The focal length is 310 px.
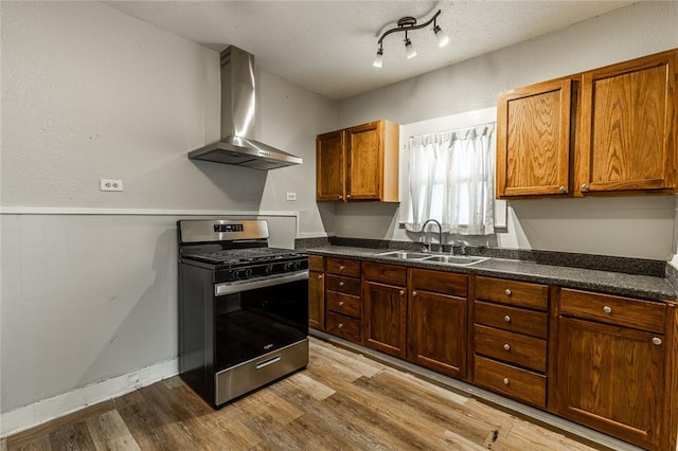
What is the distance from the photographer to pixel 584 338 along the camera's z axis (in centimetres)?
179

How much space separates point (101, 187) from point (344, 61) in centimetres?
227

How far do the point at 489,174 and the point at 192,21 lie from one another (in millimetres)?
2676

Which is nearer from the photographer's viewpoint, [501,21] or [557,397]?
[557,397]

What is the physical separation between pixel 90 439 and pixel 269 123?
9.21ft

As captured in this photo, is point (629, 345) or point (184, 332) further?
point (184, 332)

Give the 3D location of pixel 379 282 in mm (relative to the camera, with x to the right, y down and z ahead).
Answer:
(355, 493, 2729)

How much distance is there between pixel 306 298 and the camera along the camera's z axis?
261 centimetres

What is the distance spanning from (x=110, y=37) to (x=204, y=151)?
37.6 inches

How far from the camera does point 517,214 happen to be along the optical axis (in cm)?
260

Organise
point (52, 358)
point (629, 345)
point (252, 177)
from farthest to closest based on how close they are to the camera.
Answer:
point (252, 177) > point (52, 358) > point (629, 345)

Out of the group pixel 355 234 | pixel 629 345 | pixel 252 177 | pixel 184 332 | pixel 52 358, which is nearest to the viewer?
pixel 629 345

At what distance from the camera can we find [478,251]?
2.81 metres

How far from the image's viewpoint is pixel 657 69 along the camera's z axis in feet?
5.90

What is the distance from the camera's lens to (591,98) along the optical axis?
1.99 meters

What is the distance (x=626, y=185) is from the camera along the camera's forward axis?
1888 millimetres

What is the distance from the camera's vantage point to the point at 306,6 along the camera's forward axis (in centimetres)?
217

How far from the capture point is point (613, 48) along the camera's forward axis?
217 cm

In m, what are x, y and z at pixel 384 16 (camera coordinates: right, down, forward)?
(0.33, -1.52, 2.27)

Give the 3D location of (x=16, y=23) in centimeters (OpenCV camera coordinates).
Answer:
(-189, -118, 184)

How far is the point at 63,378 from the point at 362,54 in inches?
130

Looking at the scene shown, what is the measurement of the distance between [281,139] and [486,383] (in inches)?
113
